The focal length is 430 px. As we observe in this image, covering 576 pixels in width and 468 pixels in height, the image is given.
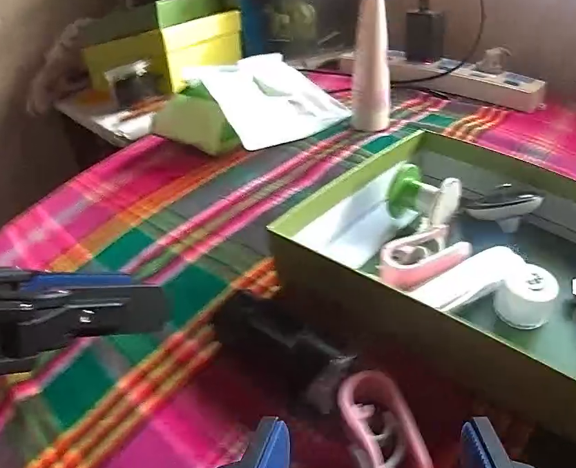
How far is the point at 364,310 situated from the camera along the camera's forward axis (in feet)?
0.565

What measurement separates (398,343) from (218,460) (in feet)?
0.286

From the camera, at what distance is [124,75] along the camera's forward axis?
547mm

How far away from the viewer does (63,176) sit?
3.587ft

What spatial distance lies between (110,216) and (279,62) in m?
0.223

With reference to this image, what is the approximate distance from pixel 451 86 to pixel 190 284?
380mm

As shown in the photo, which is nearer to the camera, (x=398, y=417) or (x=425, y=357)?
(x=398, y=417)

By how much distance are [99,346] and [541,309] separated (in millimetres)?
217

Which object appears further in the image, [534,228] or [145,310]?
[534,228]

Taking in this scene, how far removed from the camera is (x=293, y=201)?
0.930ft

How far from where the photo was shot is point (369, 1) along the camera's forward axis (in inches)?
11.72

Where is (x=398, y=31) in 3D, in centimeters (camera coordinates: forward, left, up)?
(66.6, -17.0, 36.0)

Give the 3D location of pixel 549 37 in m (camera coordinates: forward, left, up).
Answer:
(0.471, -0.339, 0.299)

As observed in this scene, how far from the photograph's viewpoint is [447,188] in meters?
0.216

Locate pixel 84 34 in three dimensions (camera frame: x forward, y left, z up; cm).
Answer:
(66.4, 38.6, 38.1)

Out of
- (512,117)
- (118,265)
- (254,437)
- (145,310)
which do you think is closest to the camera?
(254,437)

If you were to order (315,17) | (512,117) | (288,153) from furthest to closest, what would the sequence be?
(315,17)
(512,117)
(288,153)

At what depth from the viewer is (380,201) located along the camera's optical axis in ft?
0.864

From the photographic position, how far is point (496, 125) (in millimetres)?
368

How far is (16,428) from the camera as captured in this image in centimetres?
16.7

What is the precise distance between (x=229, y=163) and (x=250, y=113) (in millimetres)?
46

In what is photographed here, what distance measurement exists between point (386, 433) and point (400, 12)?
70.5cm

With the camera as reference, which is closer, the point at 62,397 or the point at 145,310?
the point at 145,310
